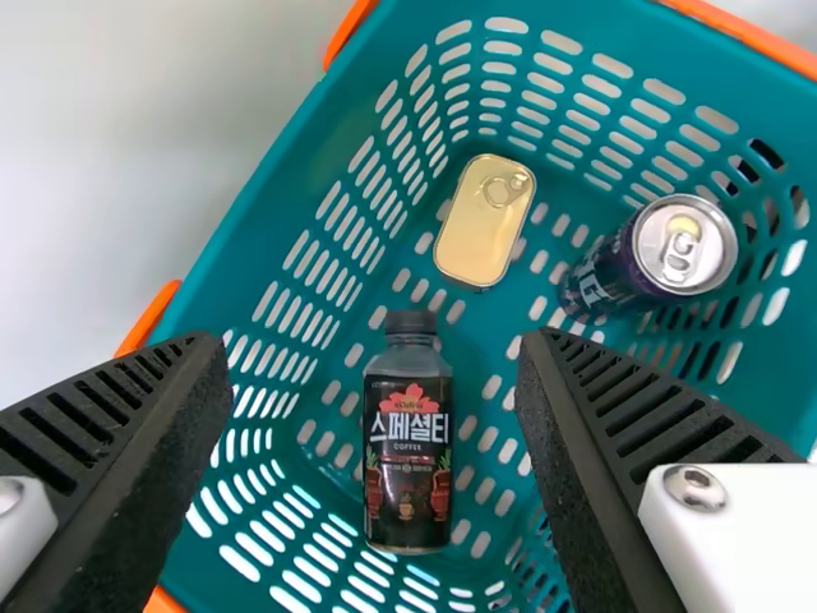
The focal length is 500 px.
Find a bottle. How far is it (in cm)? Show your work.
Position in the image: (407, 448)
Endpoints: (407, 310), (407, 552)
Size in pixels = 552 - 310 = 242 px
Actual size: about 16.1 cm
Distance from the camera = focal length * actual size / size in pixels = 500 * 16.1 / 242 = 33.3 cm
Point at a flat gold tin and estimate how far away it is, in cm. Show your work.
Position in the image: (485, 220)
Endpoints: (461, 282), (506, 159)
Size in pixels = sqrt((506 - 461)^2 + (282 - 159)^2) = 131 px
Actual size: about 10.2 cm
Distance from the camera = focal length * actual size / size in pixels = 500 * 10.2 / 131 = 38.9 cm
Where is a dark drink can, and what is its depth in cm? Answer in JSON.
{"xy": [652, 258], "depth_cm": 26.3}
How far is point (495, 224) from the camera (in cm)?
37.4
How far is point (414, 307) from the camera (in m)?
0.418
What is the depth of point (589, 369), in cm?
10.2
